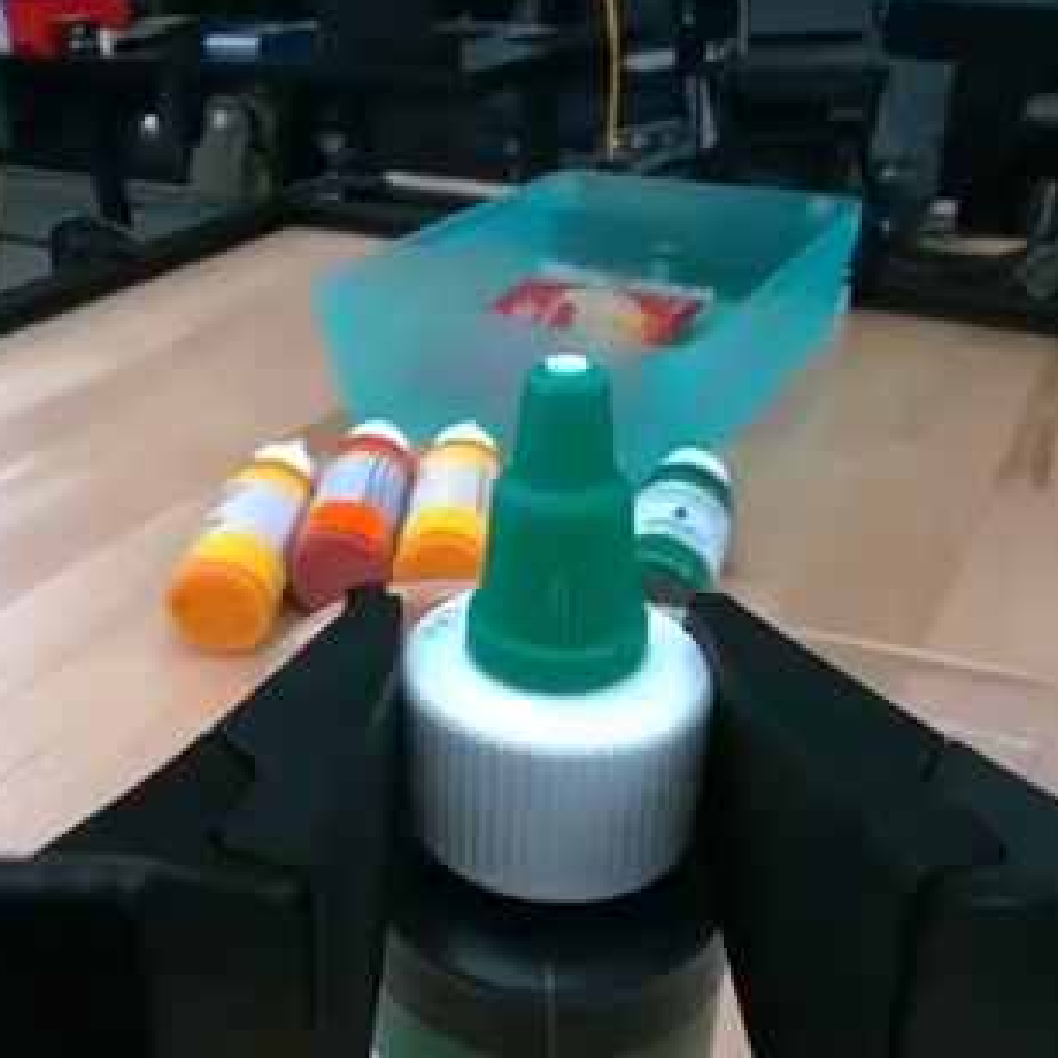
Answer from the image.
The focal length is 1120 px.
Operator: quick depth q: does the green nozzle need to go farther from the cam or closer to the cam to get to the white cap at (690, 456)? Answer in JSON.
Robot: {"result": "farther"}
Operator: Looking at the gripper camera image, is the green nozzle narrower than 30 millimeters? Answer in JSON.
Robot: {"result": true}
Operator: On the screen, to get to the green nozzle, which vertical direction does the white cap at (690, 456) need to take? Answer in JSON.
Robot: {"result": "down"}
